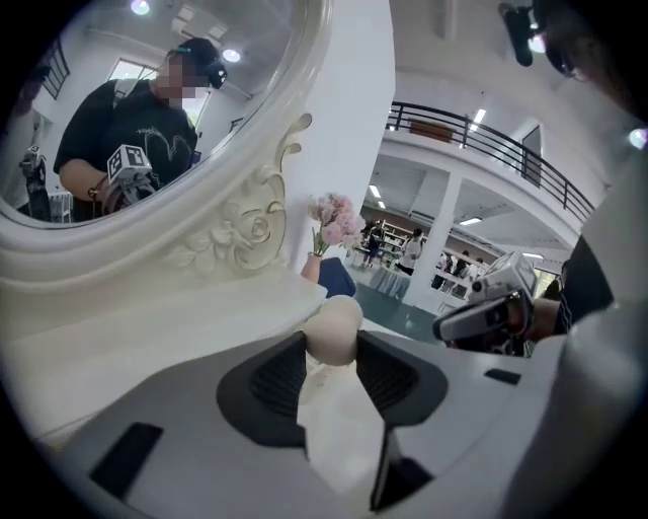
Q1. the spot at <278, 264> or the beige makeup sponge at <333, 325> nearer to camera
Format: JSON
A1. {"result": "beige makeup sponge at <333, 325>"}

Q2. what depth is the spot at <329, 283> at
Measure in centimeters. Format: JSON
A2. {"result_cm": 71.1}

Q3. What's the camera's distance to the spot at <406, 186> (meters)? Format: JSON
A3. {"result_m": 3.521}

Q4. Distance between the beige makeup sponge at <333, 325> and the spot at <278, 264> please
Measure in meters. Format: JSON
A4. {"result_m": 0.277}

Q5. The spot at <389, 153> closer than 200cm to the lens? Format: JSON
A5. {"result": false}

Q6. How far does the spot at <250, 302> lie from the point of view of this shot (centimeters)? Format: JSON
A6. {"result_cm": 21.5}

